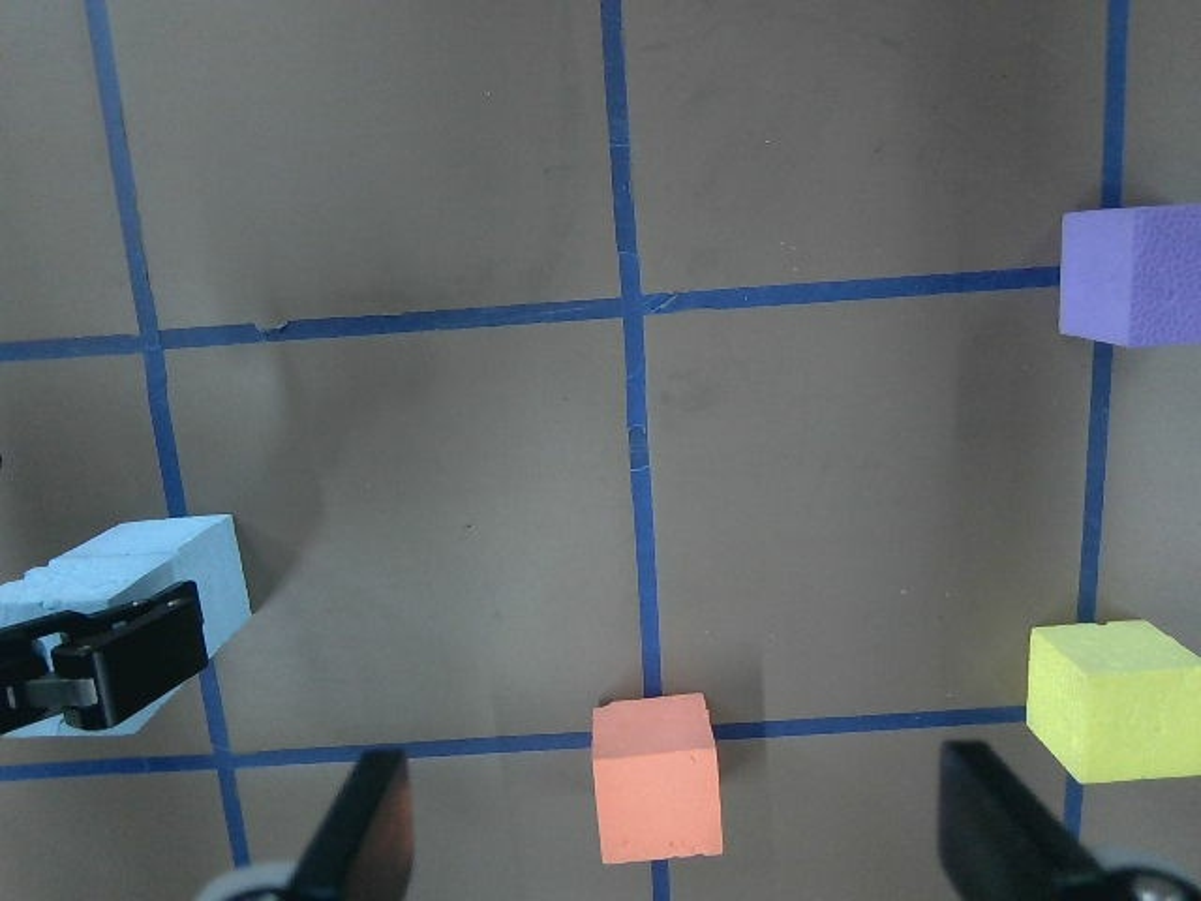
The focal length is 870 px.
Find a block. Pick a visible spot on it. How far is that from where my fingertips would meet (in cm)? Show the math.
Where the fingertips would meet: pixel (668, 764), depth ≈ 16.0 cm
Block: pixel (652, 746), depth ≈ 43.3 cm
Forward = object depth − fingertip depth = 43.3 − 16.0 = 27.3 cm
Right of the fingertips ≈ 1.2 cm
Down from the fingertips ≈ 8.9 cm
Total distance = √(forward² + right² + down²) = √(27.3² + 1.2² + 8.9²) = 28.7 cm
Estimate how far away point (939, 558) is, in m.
0.464
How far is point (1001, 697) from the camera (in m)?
0.482
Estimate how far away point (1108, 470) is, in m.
0.453
